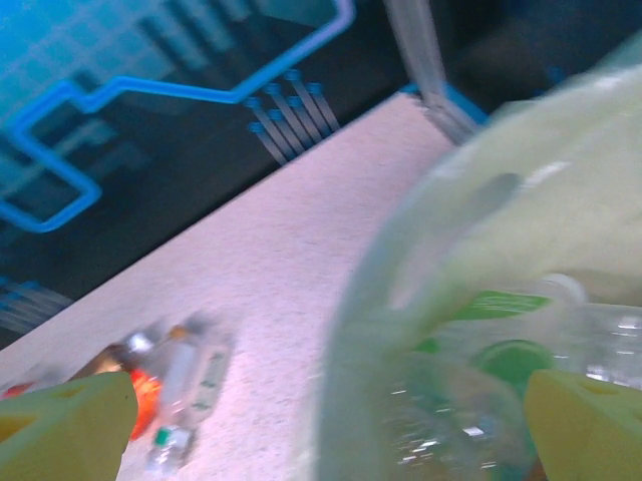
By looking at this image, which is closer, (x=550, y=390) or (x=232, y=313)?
(x=550, y=390)

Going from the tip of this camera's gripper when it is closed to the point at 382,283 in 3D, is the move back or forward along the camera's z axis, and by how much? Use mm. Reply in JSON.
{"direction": "forward", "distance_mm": 73}

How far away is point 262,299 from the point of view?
560 mm

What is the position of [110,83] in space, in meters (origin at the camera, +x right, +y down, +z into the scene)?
(-0.283, -0.215, 0.520)

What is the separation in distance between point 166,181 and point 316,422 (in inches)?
23.48

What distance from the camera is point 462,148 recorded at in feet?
0.52

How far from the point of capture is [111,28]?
47.6cm

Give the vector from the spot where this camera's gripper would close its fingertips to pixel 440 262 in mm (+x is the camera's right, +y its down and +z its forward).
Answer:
(54, -26, 89)

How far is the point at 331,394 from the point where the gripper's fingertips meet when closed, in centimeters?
5.2

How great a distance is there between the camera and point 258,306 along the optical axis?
1.829ft

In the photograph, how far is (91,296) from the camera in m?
0.74

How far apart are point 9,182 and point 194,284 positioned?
300mm

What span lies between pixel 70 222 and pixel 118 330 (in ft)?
0.64

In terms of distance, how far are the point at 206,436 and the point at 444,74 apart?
0.63 m

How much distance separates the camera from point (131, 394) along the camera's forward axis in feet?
0.30

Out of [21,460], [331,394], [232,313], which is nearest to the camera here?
[21,460]

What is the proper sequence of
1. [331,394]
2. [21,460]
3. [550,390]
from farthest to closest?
[331,394], [550,390], [21,460]

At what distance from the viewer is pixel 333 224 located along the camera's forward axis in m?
0.57

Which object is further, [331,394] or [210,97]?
[210,97]

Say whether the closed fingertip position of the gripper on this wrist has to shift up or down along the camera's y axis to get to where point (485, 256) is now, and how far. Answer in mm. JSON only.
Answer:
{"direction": "up", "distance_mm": 29}

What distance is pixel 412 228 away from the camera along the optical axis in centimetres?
16.8

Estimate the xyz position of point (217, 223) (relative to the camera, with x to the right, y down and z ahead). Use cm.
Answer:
(-18.4, -3.6, 68.8)

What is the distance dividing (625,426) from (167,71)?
1.960 ft

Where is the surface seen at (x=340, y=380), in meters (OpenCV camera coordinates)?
(0.007, 0.051, 0.147)

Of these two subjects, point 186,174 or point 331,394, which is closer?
point 331,394

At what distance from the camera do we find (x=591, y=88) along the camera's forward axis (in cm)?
14.6

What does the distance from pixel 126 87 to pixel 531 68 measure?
499 millimetres
